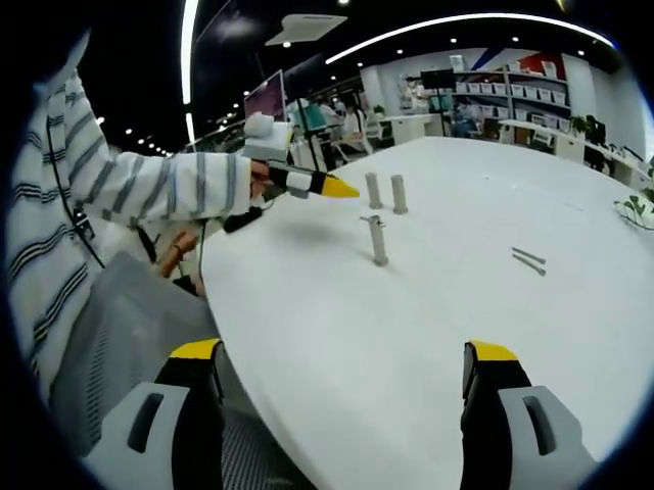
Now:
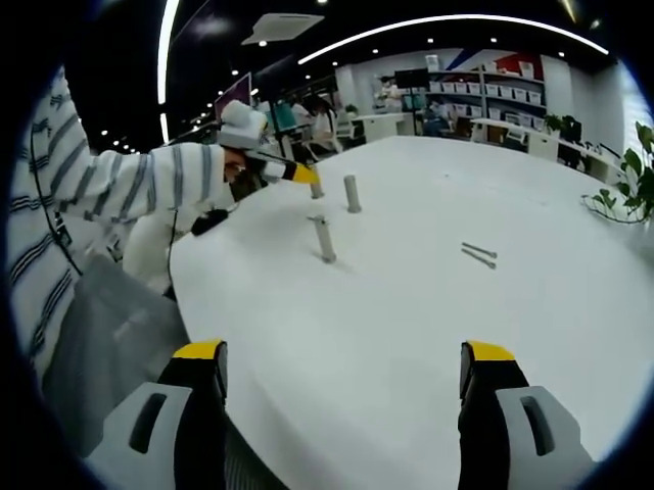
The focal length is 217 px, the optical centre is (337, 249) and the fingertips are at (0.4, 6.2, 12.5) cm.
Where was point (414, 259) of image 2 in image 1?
[468, 264]
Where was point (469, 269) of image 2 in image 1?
[519, 276]
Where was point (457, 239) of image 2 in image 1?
[506, 244]
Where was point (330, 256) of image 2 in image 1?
[382, 259]
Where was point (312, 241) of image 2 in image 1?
[363, 243]
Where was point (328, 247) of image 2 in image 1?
[381, 250]
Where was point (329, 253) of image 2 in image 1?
[381, 256]
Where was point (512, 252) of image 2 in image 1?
[560, 259]
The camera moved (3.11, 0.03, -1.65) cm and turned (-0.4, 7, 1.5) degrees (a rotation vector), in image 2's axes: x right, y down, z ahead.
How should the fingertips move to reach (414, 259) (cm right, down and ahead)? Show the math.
In image 1: (468, 264)
Lens distortion: too large to triangulate
Estimated depth ≈ 25.6 cm
Right of the camera ≈ 9.5 cm
Down from the camera ≈ 1.3 cm
Offset = (right, down, depth) - fingertips = (9.5, 1.3, 25.6) - (0.4, 6.2, 12.5) = (9.1, -4.9, 13.1) cm
Would closing now pinch that exact spot? no
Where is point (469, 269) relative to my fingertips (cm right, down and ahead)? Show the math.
In image 1: (519, 276)
Lens distortion: too large to triangulate
Estimated depth ≈ 22.1 cm
Right of the camera ≈ 15.5 cm
Down from the camera ≈ 2.4 cm
Offset = (right, down, depth) - fingertips = (15.5, 2.4, 22.1) - (0.4, 6.2, 12.5) = (15.1, -3.8, 9.6) cm
Would closing now pinch that exact spot? no
